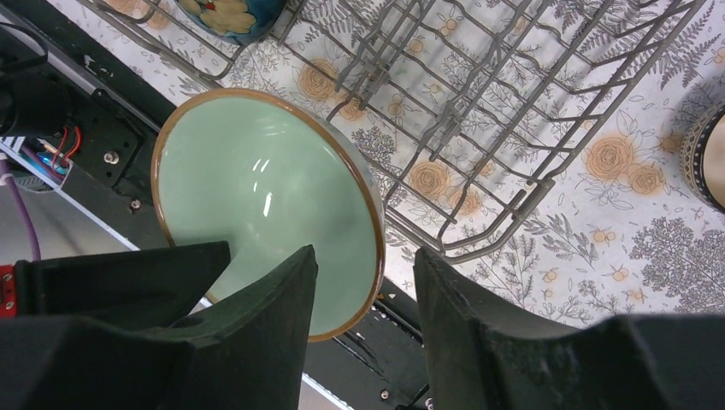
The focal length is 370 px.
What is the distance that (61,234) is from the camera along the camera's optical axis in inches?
16.82

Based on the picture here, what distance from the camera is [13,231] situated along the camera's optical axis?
0.425 meters

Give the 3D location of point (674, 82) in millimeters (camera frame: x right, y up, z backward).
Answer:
(279, 115, -332)

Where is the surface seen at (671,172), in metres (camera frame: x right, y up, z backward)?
(0.291, 0.035, -0.348)

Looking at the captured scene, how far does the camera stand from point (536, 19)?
32.9 cm

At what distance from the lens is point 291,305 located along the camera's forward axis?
0.341ft

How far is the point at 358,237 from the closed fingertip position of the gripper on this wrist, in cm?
2.2

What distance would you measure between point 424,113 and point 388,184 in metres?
0.079

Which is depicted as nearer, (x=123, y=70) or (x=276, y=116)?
(x=276, y=116)

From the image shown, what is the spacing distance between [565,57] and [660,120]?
11.0 cm

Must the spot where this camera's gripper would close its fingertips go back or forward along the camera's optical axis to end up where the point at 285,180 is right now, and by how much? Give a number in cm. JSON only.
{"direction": "forward", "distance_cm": 4.4}

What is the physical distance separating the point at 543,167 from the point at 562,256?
0.102 metres

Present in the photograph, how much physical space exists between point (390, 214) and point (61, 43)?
1.279 feet

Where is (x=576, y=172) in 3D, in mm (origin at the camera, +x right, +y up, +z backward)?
(204, 36, -356)

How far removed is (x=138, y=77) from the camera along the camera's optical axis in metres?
0.382

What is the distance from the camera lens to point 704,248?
1.179ft

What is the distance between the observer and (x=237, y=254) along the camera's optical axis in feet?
0.669

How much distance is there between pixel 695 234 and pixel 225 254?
429mm

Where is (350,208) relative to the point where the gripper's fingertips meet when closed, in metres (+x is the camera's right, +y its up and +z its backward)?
(-0.006, 0.019, -0.024)

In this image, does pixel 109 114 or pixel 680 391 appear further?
pixel 109 114

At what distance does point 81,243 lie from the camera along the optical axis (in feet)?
1.402

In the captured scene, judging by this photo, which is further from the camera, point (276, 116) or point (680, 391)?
point (276, 116)

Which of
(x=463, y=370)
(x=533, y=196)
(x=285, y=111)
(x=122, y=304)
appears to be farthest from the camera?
(x=533, y=196)

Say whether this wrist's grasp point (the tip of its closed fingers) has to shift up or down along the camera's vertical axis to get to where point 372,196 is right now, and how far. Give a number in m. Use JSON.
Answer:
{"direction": "up", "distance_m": 0.023}

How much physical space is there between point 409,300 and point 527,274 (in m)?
0.127

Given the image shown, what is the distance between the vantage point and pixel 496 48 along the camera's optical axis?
1.099 feet

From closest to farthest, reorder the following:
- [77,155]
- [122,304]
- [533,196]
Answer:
[122,304] → [533,196] → [77,155]
